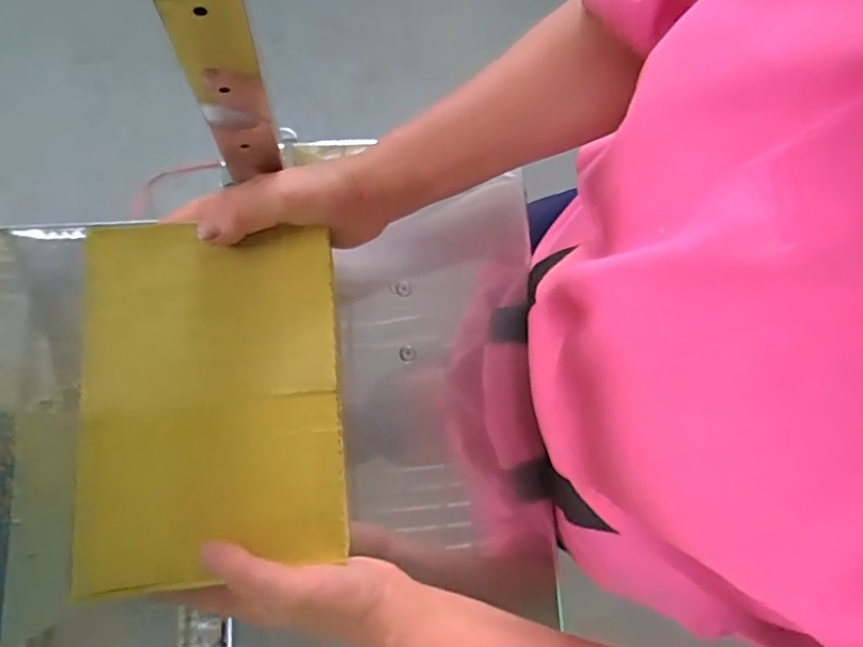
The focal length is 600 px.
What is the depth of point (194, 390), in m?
0.37
